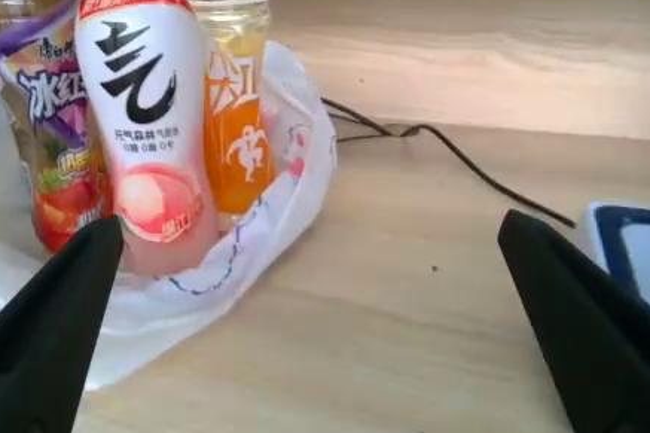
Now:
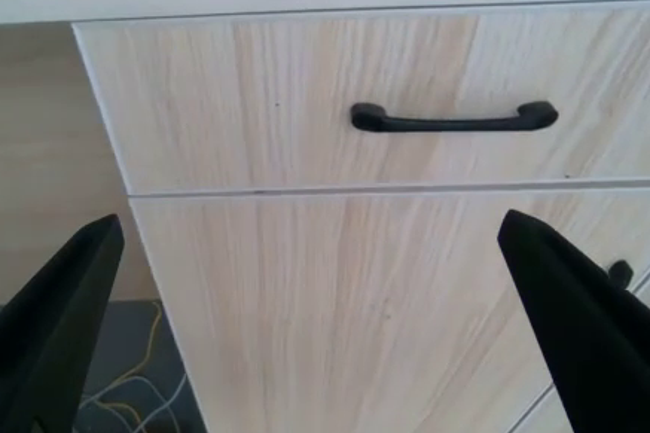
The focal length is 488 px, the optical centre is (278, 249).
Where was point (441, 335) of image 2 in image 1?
out of view
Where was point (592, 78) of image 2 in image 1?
out of view
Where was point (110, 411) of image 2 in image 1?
out of view
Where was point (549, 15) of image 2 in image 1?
out of view
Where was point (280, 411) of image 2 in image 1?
out of view
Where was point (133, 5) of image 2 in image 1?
out of view
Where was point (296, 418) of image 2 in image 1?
out of view
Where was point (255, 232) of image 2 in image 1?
out of view
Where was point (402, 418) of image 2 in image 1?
out of view
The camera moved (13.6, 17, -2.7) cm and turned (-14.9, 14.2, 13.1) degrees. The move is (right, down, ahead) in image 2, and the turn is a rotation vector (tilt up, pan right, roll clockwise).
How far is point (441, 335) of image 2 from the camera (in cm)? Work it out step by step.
Same point in image 1: out of view, so can't triangulate
Estimated depth ≈ 50.1 cm
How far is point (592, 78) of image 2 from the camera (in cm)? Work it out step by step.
Same point in image 1: out of view, so can't triangulate
Estimated depth ≈ 28.1 cm
